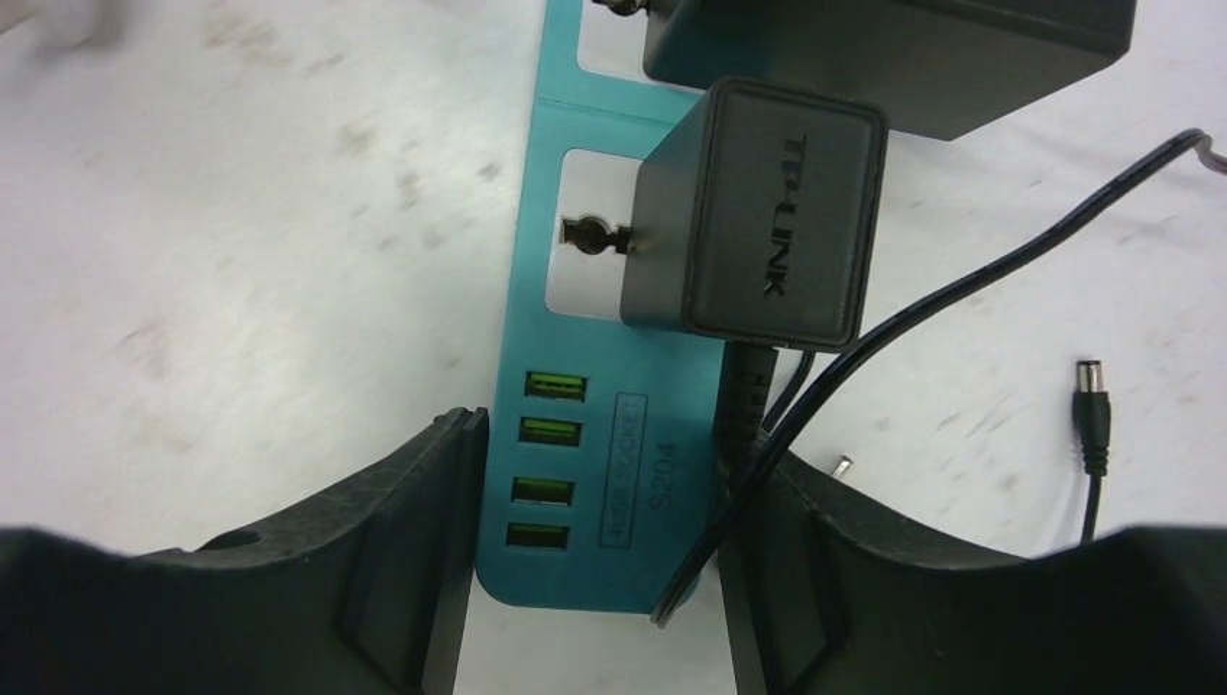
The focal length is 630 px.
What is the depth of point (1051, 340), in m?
0.190
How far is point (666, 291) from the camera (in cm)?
9.3
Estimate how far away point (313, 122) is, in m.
0.154
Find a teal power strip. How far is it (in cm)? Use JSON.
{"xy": [602, 456], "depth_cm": 13.0}
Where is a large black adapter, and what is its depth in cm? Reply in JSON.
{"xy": [760, 177], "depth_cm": 8.3}
